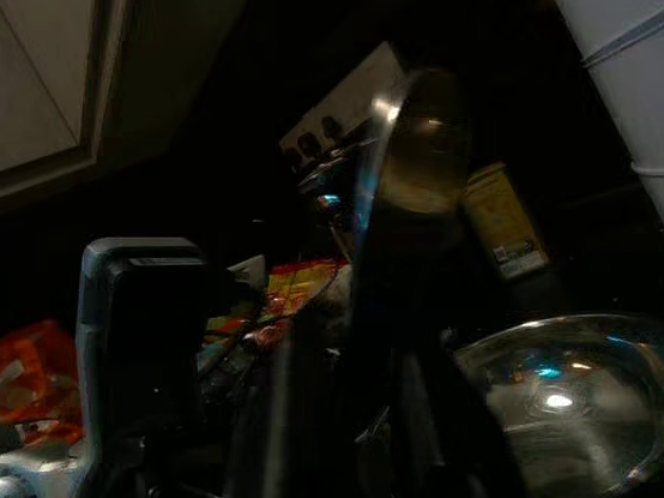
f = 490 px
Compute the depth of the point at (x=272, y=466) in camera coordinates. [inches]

approximately 2.5 inches

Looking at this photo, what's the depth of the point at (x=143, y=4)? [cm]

approximately 60.2 centimeters

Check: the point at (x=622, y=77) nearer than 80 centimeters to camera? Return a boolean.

true

